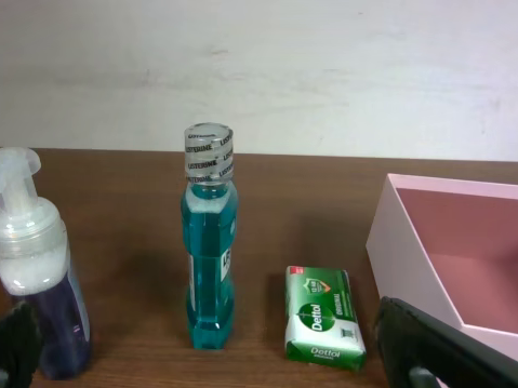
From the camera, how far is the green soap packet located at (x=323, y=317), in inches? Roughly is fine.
11 inches from the camera.
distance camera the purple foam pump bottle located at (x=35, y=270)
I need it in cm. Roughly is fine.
The purple foam pump bottle located at (x=35, y=270) sits about 21 centimetres away.
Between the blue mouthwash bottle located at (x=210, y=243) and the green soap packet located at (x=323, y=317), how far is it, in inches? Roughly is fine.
~5 inches
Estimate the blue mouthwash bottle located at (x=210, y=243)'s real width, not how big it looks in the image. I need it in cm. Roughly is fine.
My estimate is 3 centimetres.
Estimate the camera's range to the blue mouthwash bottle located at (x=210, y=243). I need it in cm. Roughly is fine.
The camera is 23 centimetres from the blue mouthwash bottle located at (x=210, y=243).
